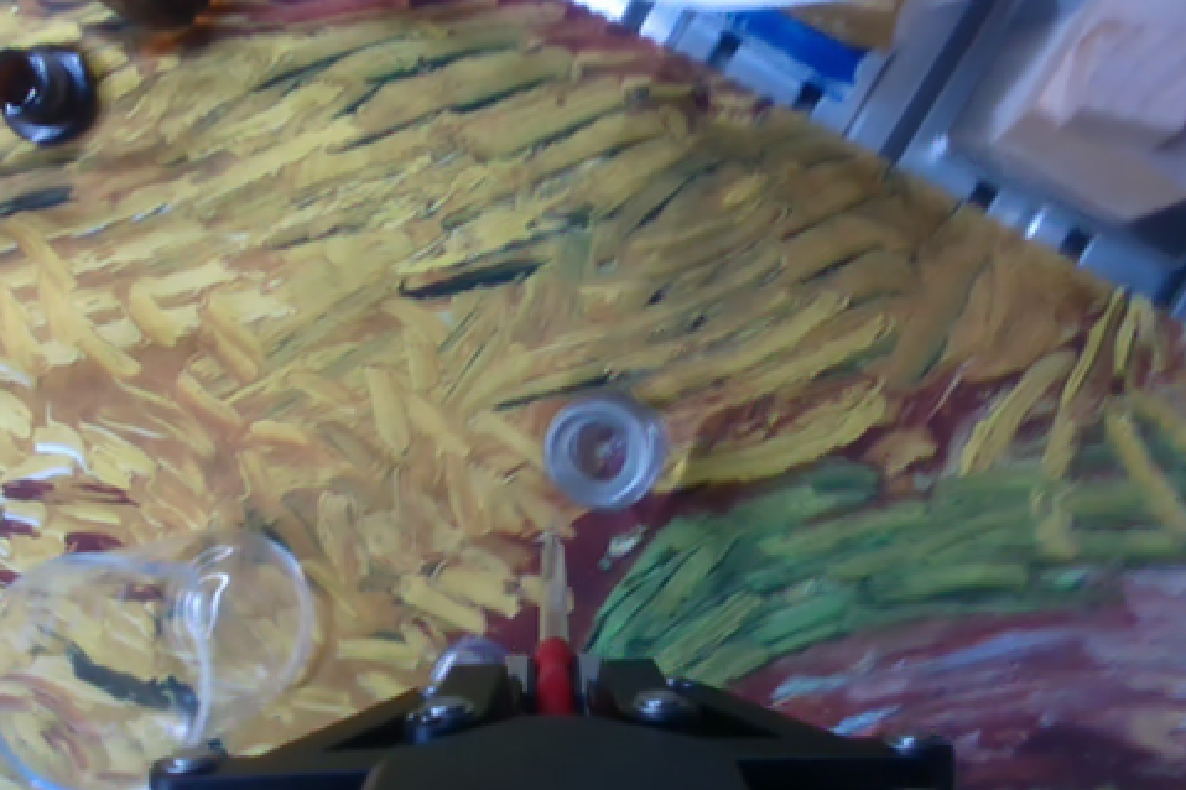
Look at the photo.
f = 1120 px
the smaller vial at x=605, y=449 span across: 43 millimetres
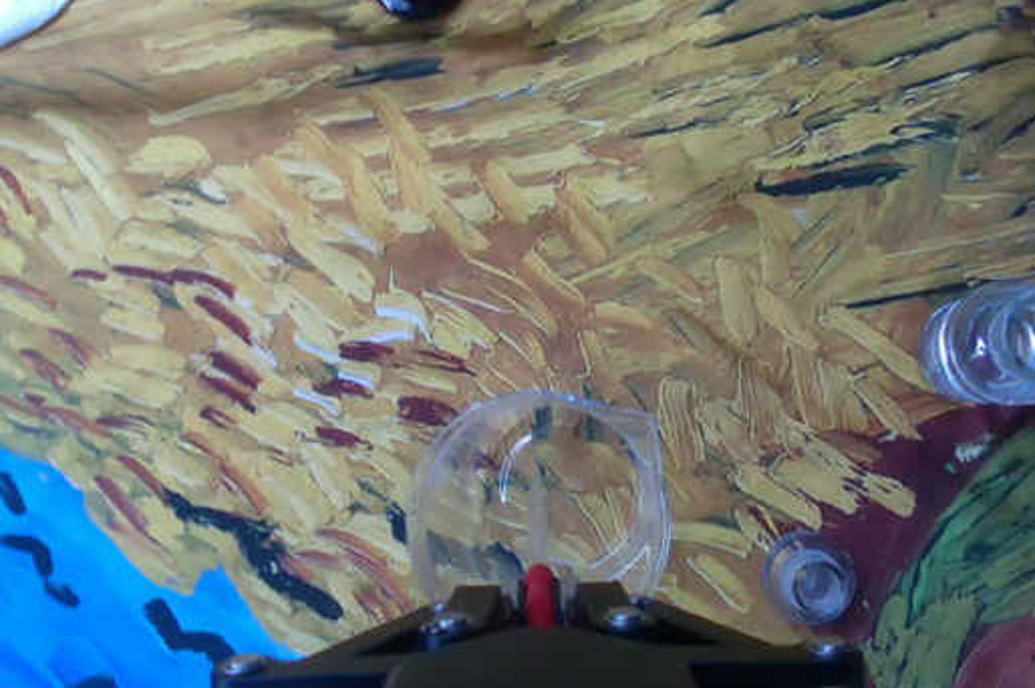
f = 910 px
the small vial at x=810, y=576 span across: 37 millimetres
